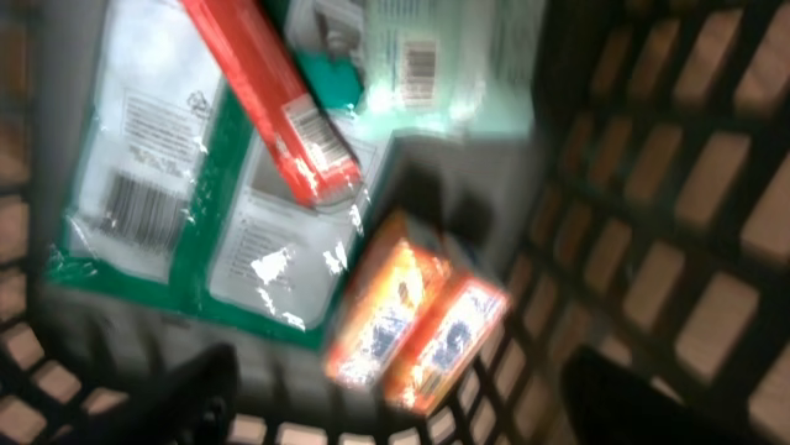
gripper lateral delta to the basket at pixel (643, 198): Right by 90 millimetres
distance from camera to the basket: 144 millimetres
the orange box at pixel (448, 335) z-depth: 183 millimetres
lateral correction for the orange box at pixel (448, 335): Right
